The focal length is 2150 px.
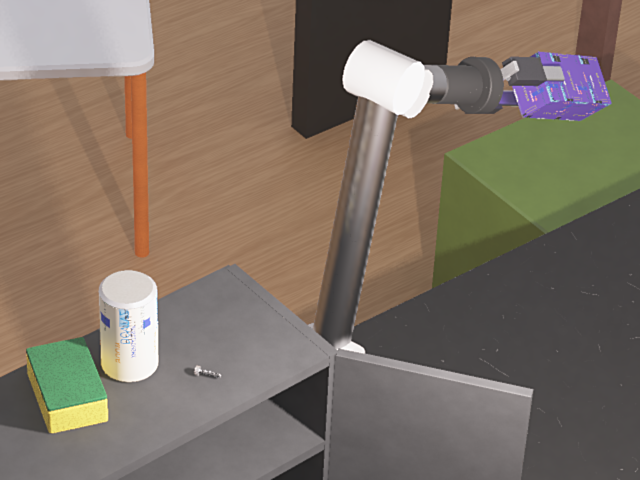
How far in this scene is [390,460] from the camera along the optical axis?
2.644 meters

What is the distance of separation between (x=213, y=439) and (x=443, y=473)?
0.285 m

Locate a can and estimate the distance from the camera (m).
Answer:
(128, 326), 2.448 m

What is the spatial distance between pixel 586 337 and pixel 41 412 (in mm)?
907

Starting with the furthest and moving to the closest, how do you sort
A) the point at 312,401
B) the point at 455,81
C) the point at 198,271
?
1. the point at 198,271
2. the point at 455,81
3. the point at 312,401

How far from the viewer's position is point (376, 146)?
2.636 metres

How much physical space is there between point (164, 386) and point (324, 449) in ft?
0.837

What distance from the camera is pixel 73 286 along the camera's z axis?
4.075m

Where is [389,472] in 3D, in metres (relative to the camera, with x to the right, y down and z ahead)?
(0.086, 0.288, 2.658)

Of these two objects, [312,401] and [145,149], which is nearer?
[312,401]

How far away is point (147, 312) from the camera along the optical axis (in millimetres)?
2448

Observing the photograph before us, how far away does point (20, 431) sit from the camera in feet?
8.008

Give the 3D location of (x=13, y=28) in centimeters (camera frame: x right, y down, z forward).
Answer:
(-55.9, -38.6, 392.0)

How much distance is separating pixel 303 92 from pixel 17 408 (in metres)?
2.008

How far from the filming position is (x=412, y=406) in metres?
2.577

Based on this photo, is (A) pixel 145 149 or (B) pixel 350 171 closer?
(B) pixel 350 171

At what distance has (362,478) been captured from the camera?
2677 millimetres

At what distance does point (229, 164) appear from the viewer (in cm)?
438.3
